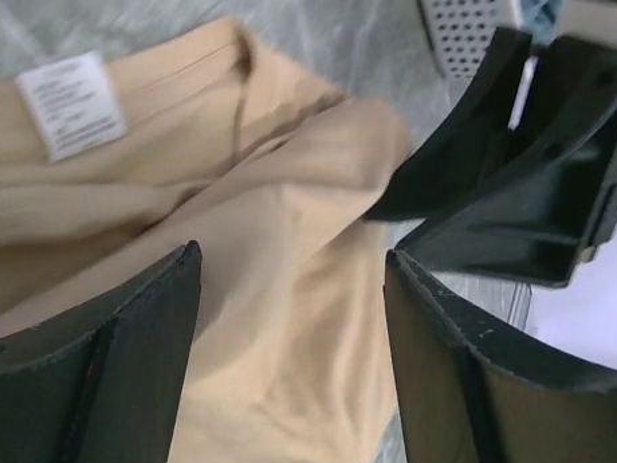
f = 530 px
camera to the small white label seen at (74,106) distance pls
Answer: Around 7.2 inches.
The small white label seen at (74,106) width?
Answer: Probably around 1.2 inches.
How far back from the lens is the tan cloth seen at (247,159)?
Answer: The tan cloth seen at (247,159) sits about 9.9 inches away.
